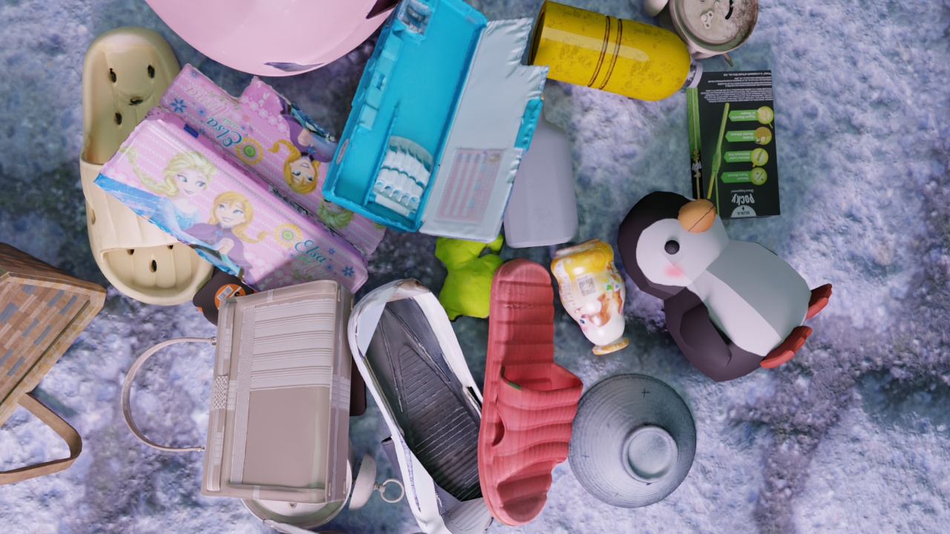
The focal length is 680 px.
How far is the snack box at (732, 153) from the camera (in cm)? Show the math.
Opposite edges: (728, 71), (737, 218)
True span across the line of sight ≈ 15.1 cm
Apparent span = sqrt((737 - 728)^2 + (218 - 71)^2) = 147 px
Depth = focal length * true span / apparent span = 680 * 15.1 / 147 = 69.9 cm
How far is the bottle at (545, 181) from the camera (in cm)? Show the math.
Opposite edges: (540, 115), (549, 246)
True span across the line of sight ≈ 12.8 cm
Apparent span = sqrt((549 - 540)^2 + (246 - 115)^2) = 131 px
Depth = focal length * true span / apparent span = 680 * 12.8 / 131 = 66.4 cm
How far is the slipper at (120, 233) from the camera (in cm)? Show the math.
Opposite edges: (116, 27), (160, 305)
True span across the line of sight ≈ 25.3 cm
Apparent span = sqrt((160 - 116)^2 + (305 - 27)^2) = 281 px
Depth = focal length * true span / apparent span = 680 * 25.3 / 281 = 61.2 cm
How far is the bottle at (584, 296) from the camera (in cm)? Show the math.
Opposite edges: (577, 244), (611, 352)
True span across the line of sight ≈ 11.1 cm
Apparent span = sqrt((611 - 577)^2 + (352 - 244)^2) = 113 px
Depth = focal length * true span / apparent span = 680 * 11.1 / 113 = 66.8 cm
